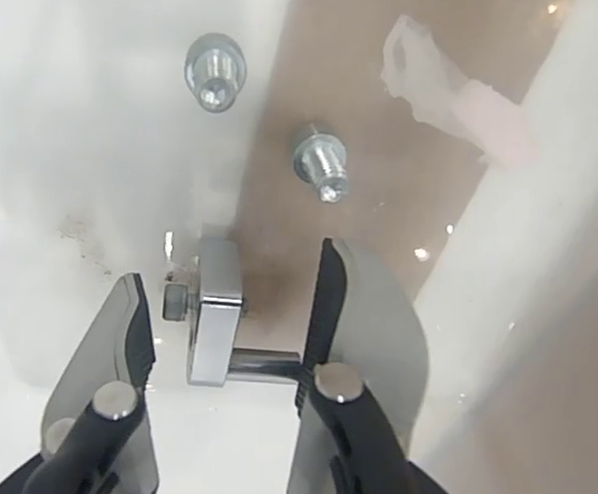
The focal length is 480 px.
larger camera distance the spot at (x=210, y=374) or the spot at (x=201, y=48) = spot at (x=210, y=374)
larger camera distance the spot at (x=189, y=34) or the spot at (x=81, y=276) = spot at (x=81, y=276)
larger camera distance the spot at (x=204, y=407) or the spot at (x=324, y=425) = spot at (x=204, y=407)
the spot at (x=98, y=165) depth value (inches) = 4.4
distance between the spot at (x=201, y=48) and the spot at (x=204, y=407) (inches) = 5.0
